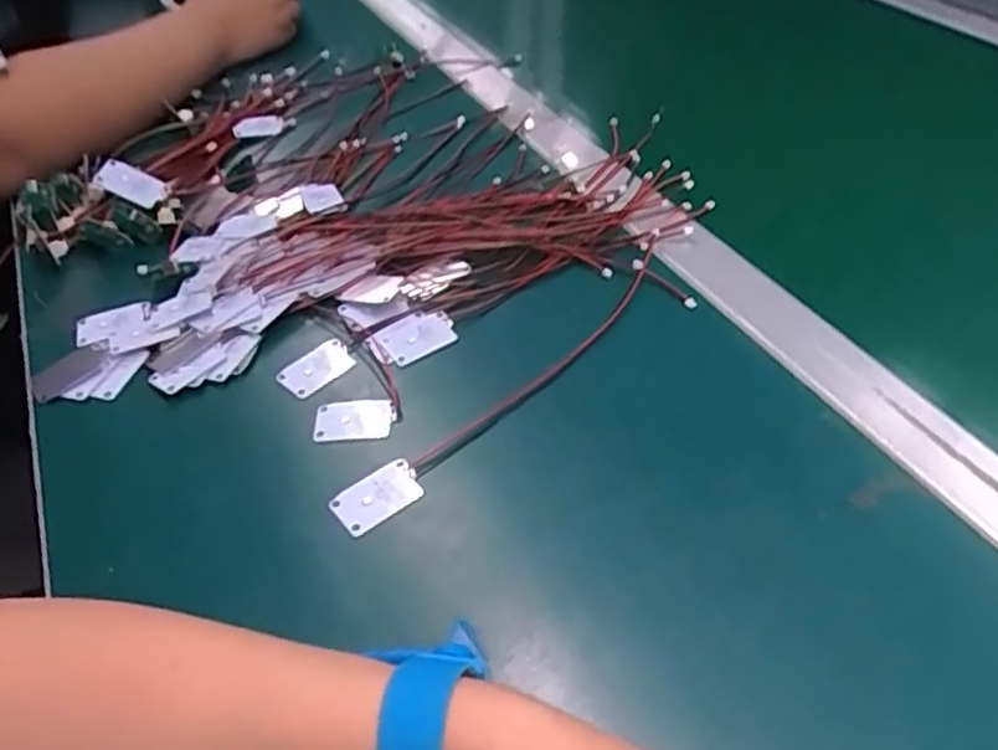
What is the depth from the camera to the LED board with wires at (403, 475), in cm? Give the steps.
Edge pixels: (341, 523), (647, 273)
Real size across the line of sight: about 20.3 cm
Size in the image = sqrt((647 - 341)^2 + (523 - 273)^2) = 395 px
Focal length: about 790 px
Distance = focal length * real size / size in the image = 790 * 20.3 / 395 = 40.6 cm
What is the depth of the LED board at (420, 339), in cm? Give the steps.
Edge pixels: (382, 354), (452, 319)
Real size across the line of sight: about 4.2 cm
Size in the image = sqrt((452 - 382)^2 + (354 - 319)^2) = 78 px
Distance = focal length * real size / size in the image = 790 * 4.2 / 78 = 42.5 cm
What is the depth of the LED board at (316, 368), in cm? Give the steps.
Edge pixels: (285, 388), (347, 348)
Real size across the line of sight: about 3.9 cm
Size in the image = sqrt((347 - 285)^2 + (388 - 348)^2) = 74 px
Distance = focal length * real size / size in the image = 790 * 3.9 / 74 = 41.6 cm
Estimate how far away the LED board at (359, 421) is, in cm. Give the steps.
Edge pixels: (314, 422), (396, 417)
Real size across the line of sight: about 3.9 cm
Size in the image = sqrt((396 - 314)^2 + (422 - 417)^2) = 82 px
Distance = focal length * real size / size in the image = 790 * 3.9 / 82 = 37.6 cm
